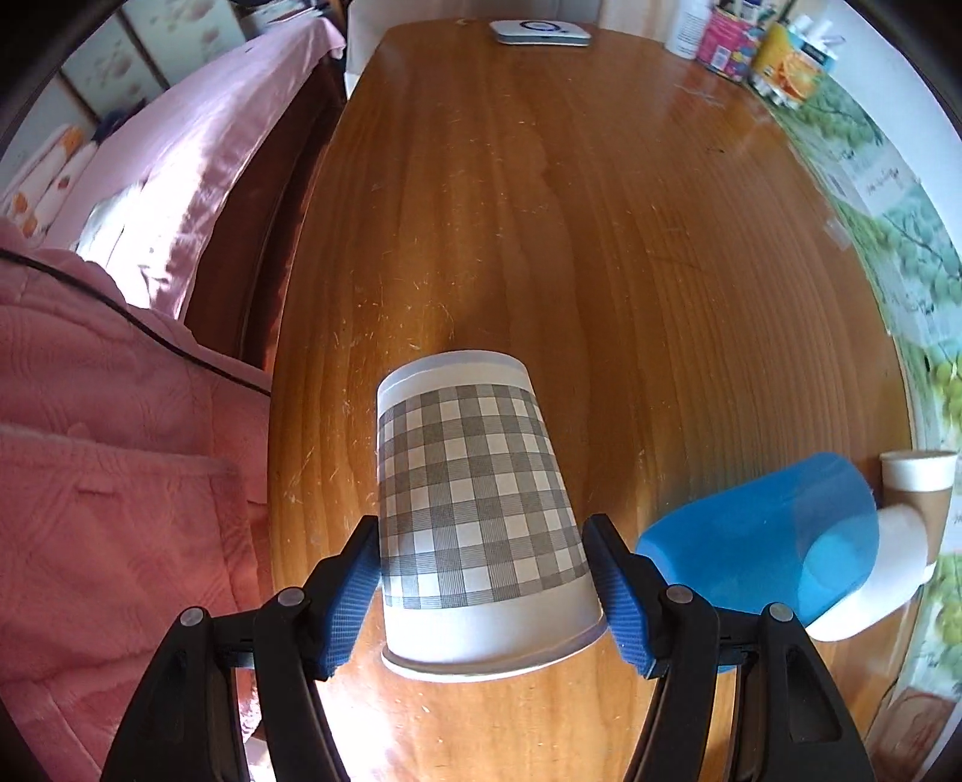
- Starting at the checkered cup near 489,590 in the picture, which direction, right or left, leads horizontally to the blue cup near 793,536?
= right
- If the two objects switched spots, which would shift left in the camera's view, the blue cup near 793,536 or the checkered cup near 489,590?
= the blue cup
